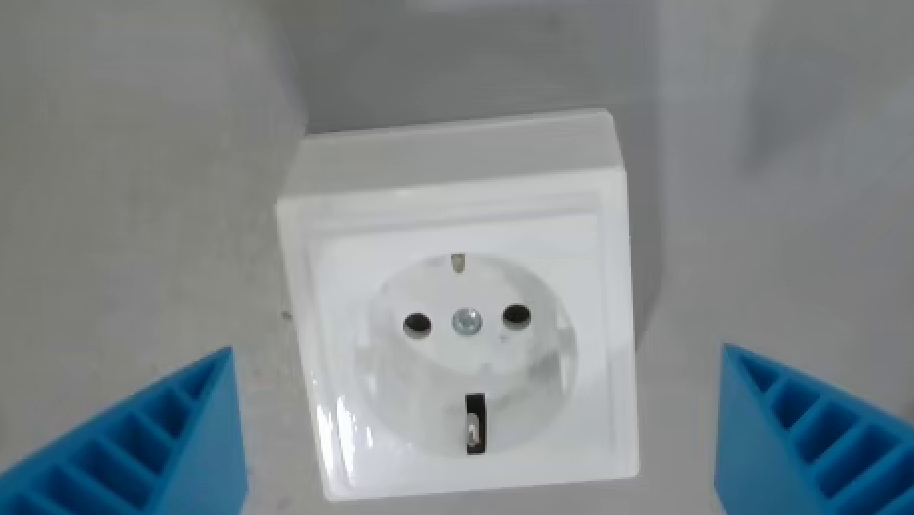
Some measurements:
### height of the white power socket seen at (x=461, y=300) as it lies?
About 4.8 cm

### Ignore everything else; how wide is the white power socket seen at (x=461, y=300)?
About 6.0 cm

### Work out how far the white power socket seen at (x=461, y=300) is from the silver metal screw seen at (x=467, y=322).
About 0.6 cm

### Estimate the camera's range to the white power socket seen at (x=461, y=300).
About 22.7 cm

